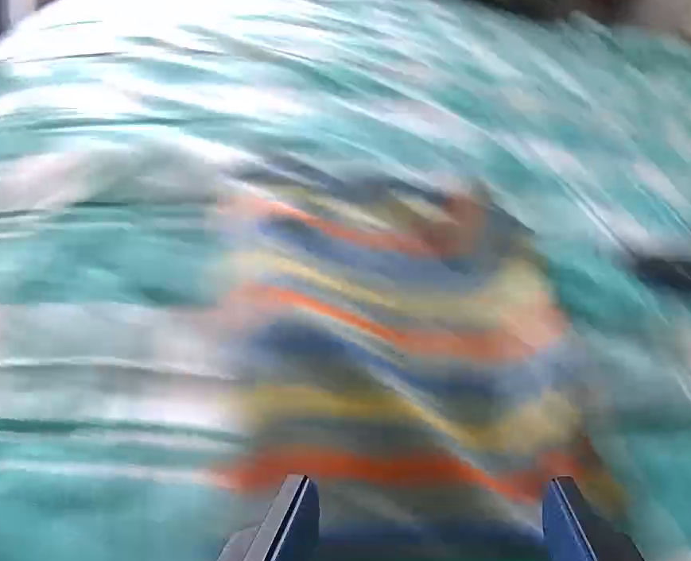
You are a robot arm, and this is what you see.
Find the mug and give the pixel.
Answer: Mug not visible.
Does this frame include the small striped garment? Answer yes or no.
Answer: Yes.
